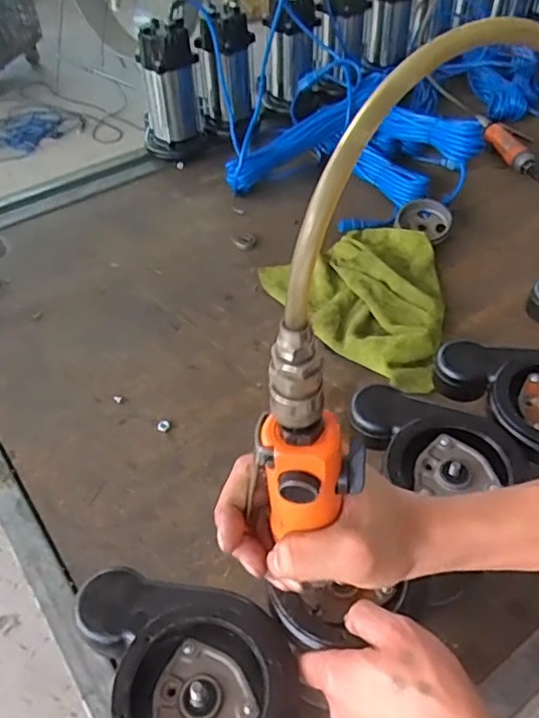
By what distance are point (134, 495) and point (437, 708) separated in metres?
0.444

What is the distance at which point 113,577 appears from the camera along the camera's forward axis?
1.416 feet

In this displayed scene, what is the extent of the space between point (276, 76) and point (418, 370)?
857mm

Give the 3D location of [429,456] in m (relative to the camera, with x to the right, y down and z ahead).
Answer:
(0.134, 0.082, 0.507)

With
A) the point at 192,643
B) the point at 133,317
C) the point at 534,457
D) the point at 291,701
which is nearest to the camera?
the point at 291,701

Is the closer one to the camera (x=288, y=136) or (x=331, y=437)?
(x=331, y=437)

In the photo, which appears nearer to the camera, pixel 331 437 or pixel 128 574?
pixel 331 437

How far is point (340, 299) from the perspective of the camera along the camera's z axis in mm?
891

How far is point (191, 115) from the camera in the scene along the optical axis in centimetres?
120.2

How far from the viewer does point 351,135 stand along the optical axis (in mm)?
198

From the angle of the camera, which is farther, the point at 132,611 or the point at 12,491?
the point at 12,491

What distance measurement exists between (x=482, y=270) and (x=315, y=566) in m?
0.794

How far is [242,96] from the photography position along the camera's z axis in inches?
47.91

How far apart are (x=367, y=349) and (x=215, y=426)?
22.2 centimetres

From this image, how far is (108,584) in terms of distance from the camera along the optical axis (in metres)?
0.427

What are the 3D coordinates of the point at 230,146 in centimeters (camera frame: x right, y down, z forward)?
(-7.8, -43.2, 123.7)

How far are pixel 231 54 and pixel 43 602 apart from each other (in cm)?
97.9

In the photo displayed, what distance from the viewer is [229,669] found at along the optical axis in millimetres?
409

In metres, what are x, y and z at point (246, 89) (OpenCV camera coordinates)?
(-0.044, -0.530, 1.202)

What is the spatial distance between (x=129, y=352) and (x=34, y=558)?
30.9 cm

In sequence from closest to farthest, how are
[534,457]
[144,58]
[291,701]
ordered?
1. [291,701]
2. [534,457]
3. [144,58]

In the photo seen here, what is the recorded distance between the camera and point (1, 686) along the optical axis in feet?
4.344

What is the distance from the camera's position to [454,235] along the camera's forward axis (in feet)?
3.405
